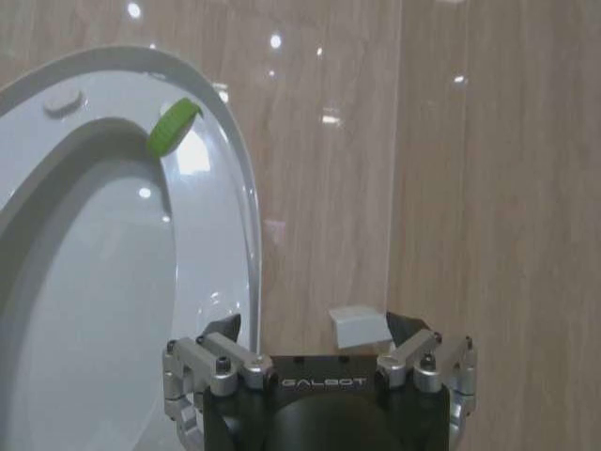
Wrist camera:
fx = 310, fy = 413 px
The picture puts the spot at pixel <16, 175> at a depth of 35.3 centimeters.
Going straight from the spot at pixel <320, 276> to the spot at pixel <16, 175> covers 51.4 centimeters.
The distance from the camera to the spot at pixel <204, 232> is 35.5 centimeters.
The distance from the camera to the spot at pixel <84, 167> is 40.5 centimeters.
